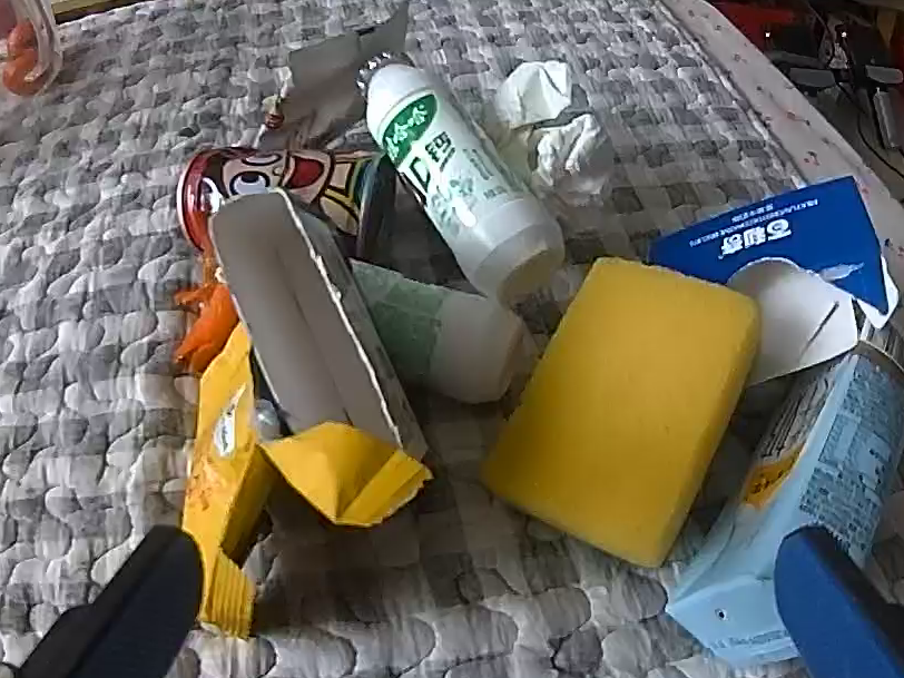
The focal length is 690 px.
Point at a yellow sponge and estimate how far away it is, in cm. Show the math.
Pixel: (610, 438)
Edge pixels: (565, 531), (685, 276)
Apparent size = sqrt((685 - 565)^2 + (531 - 276)^2) = 282 px
Physical size ≈ 8.7 cm
Distance = focal length * physical size / apparent size = 690 * 8.7 / 282 = 21.3 cm
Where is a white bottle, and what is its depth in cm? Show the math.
Pixel: (504, 242)
Edge pixels: (422, 201), (490, 144)
Apparent size = sqrt((490 - 422)^2 + (201 - 144)^2) = 89 px
Physical size ≈ 3.2 cm
Distance = focal length * physical size / apparent size = 690 * 3.2 / 89 = 24.8 cm
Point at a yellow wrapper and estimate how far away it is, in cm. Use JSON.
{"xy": [226, 422], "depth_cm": 18.6}
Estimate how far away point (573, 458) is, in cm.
19.7
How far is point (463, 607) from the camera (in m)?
0.202
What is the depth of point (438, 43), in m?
0.419
